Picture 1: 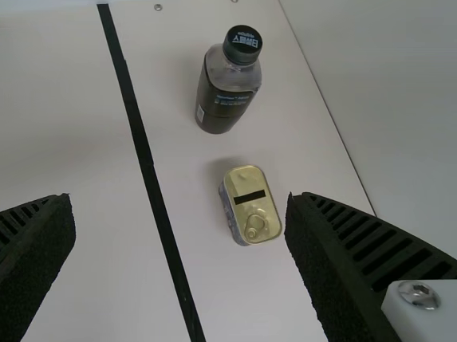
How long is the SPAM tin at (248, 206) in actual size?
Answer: approximately 0.10 metres
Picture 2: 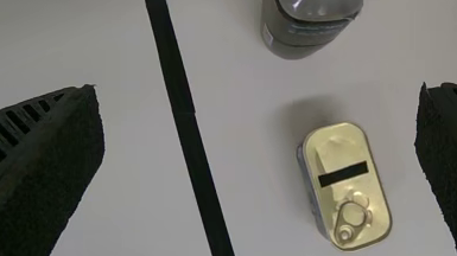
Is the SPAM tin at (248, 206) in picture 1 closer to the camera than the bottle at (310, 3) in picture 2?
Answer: nope
